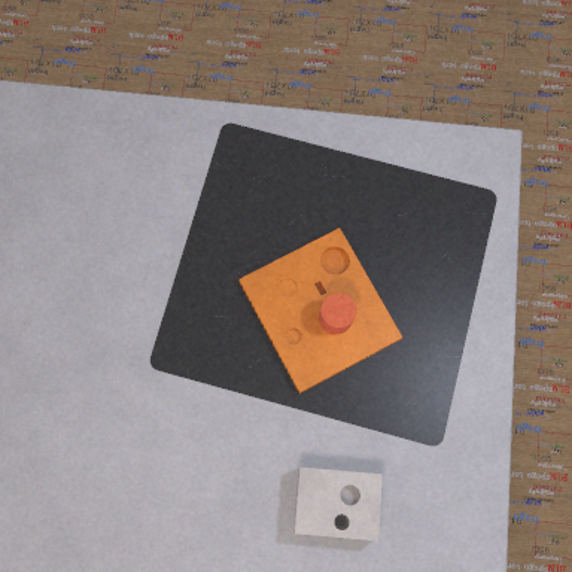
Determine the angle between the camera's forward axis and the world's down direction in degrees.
14 deg

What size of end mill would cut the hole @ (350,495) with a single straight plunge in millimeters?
22 mm

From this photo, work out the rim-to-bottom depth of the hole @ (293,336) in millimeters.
7 mm

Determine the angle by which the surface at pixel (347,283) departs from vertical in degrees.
90 deg

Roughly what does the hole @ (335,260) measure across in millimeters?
34 mm

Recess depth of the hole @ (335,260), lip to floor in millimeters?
12 mm

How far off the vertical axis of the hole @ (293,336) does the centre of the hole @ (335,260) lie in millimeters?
103 mm

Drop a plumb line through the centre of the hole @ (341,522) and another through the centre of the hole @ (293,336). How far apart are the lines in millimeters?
211 mm

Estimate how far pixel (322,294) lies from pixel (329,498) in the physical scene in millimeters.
236 mm

